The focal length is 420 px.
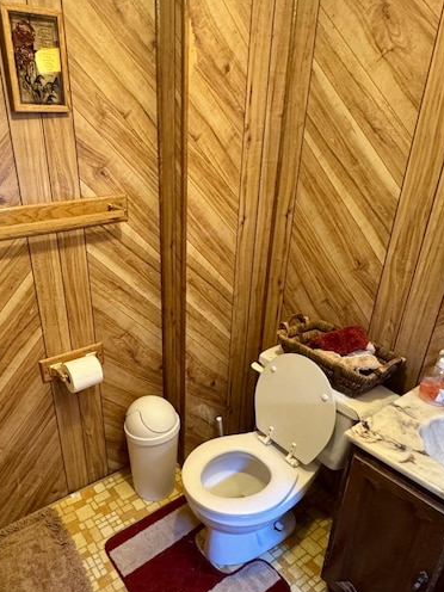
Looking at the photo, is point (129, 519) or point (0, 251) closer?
point (0, 251)

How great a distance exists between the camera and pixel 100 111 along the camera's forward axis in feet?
5.00

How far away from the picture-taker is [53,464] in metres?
1.76

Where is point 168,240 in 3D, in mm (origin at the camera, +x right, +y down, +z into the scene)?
(-241, -232, 1818)

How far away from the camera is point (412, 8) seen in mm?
1492

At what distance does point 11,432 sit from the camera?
5.17 feet

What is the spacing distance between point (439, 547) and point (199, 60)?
5.51ft

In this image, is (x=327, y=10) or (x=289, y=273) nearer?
(x=327, y=10)

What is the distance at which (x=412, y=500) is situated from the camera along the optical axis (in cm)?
118

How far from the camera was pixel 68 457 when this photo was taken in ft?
5.94

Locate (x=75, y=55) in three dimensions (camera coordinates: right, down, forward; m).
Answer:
(-0.50, -0.80, 1.42)

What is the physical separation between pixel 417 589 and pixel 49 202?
1.69m

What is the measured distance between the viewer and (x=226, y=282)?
6.29 feet

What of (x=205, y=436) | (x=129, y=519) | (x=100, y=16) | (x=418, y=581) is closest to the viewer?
(x=418, y=581)

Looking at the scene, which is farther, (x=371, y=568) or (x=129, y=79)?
(x=129, y=79)

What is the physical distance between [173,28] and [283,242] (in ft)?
3.15

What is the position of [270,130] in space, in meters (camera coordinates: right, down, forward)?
(0.18, -0.68, 1.86)

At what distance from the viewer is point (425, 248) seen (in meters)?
1.58

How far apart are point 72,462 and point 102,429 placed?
0.21 meters

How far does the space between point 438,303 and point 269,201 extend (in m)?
0.81

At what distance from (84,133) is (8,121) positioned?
0.86 feet

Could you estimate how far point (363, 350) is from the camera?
1.70m

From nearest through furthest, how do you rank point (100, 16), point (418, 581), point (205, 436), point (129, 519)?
1. point (418, 581)
2. point (100, 16)
3. point (129, 519)
4. point (205, 436)
